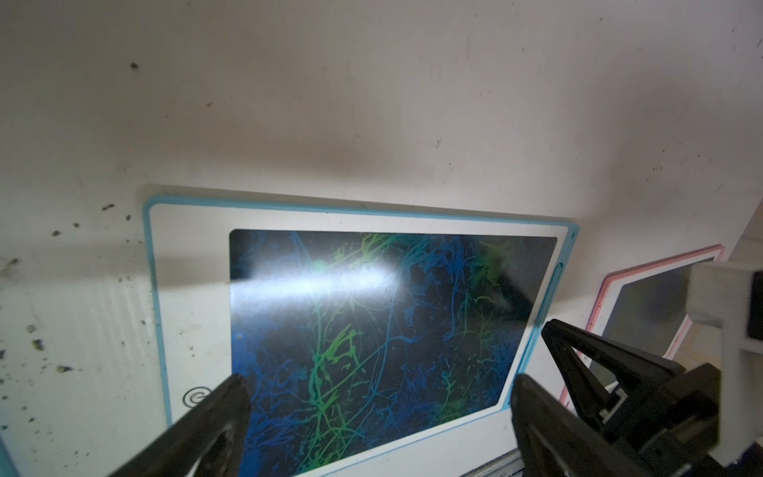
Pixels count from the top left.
Operator: Do you know how far the fingertips are from the pink-framed tablet at (640, 317)?
A: 0.742 m
B: 0.429 m
C: 1.281 m
D: 0.248 m
Robot: B
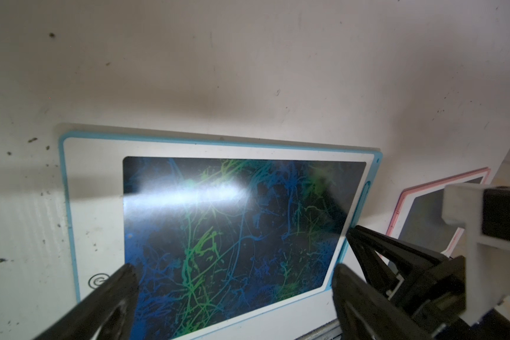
Operator: Do you know how far the fingertips are from the pink-framed tablet at (417, 226)?
A: 0.214 m
B: 0.404 m
C: 1.435 m
D: 0.761 m
Robot: B
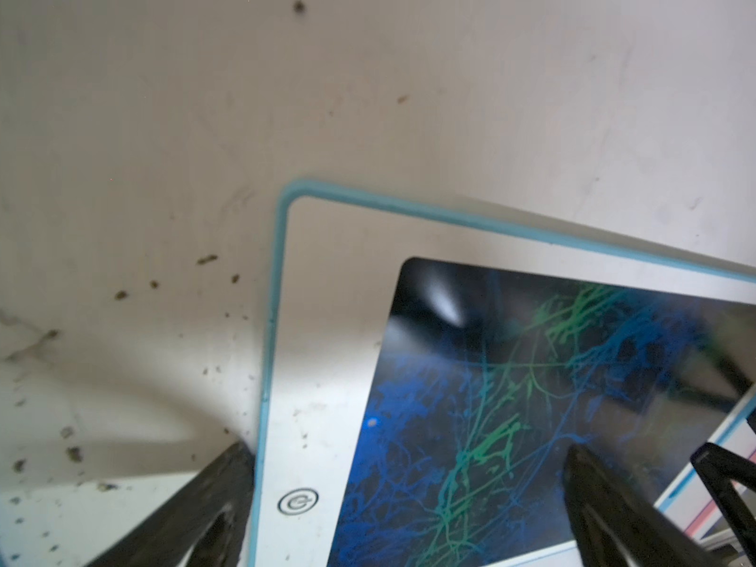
Operator: Do you know how far the fingertips are from the tablet at (471, 343)?
A: 0.069 m
B: 0.022 m
C: 0.039 m
Robot: C
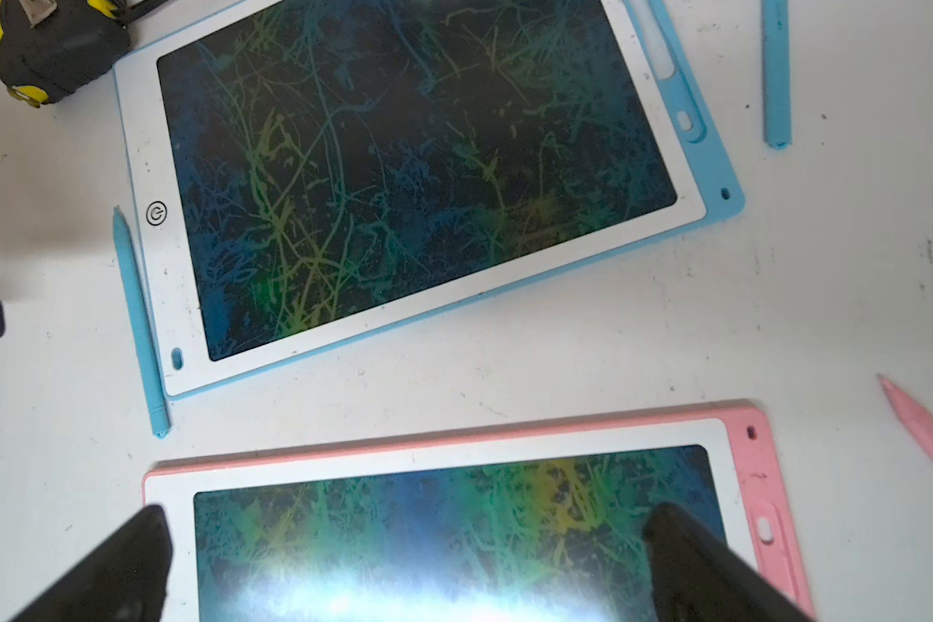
Operator: Do you know how far the fingertips are from the pink-framed tablet at (428, 563)?
A: 0.278 m
B: 0.130 m
Robot: B
